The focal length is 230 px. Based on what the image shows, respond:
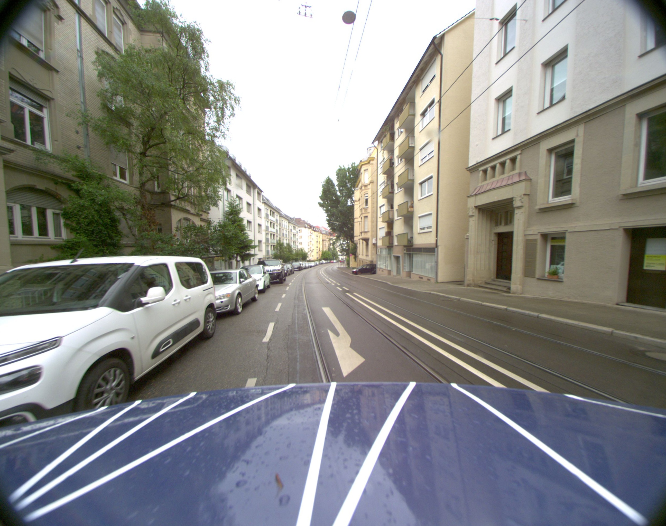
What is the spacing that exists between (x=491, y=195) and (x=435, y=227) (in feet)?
18.1

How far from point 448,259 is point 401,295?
6515mm

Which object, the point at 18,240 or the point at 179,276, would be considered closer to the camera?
the point at 179,276

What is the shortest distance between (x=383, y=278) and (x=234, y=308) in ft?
56.3

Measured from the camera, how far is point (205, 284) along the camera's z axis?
5.30 metres

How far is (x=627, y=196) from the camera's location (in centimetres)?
655

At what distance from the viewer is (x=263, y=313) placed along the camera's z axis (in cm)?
790

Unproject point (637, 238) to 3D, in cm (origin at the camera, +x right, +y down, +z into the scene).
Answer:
(865, -76, 667)

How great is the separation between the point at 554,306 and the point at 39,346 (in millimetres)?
11736

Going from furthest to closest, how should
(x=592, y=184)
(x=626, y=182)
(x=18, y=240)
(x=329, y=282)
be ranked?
1. (x=329, y=282)
2. (x=18, y=240)
3. (x=592, y=184)
4. (x=626, y=182)

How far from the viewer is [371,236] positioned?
33469 mm

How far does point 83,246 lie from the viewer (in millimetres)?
9857

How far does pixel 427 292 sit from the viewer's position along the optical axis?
12370 millimetres

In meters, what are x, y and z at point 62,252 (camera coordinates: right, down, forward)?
(-10.77, -0.54, 9.28)

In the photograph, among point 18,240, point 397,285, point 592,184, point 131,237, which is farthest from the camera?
point 397,285

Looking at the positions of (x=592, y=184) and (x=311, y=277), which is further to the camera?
(x=311, y=277)

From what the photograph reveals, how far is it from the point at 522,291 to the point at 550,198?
3.70m

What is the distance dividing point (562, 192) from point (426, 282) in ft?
29.4

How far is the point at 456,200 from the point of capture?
1567cm

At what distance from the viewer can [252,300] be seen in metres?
9.37

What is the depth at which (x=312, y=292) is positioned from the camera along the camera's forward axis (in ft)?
42.6

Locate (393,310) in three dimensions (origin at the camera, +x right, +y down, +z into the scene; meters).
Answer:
(2.01, 1.53, 7.93)
